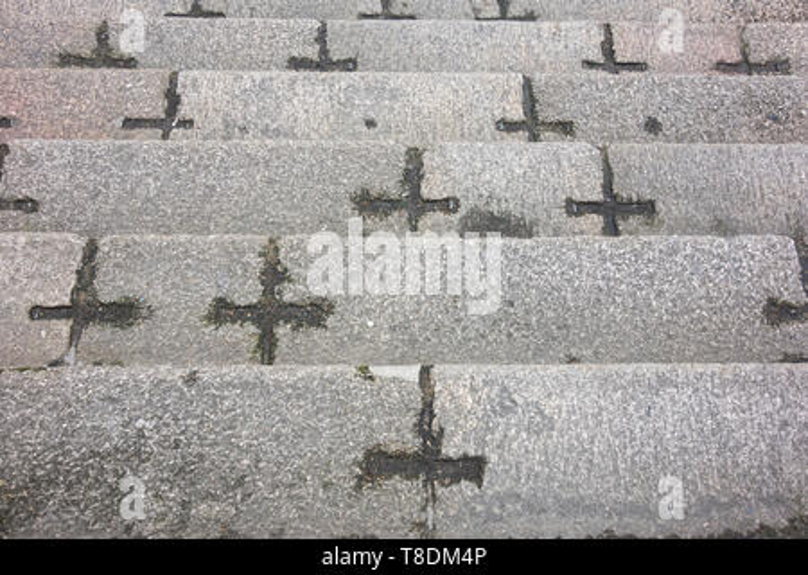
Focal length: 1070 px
* **the speckled grey stone located at (347, 105) estimated length:** 0.93 meters
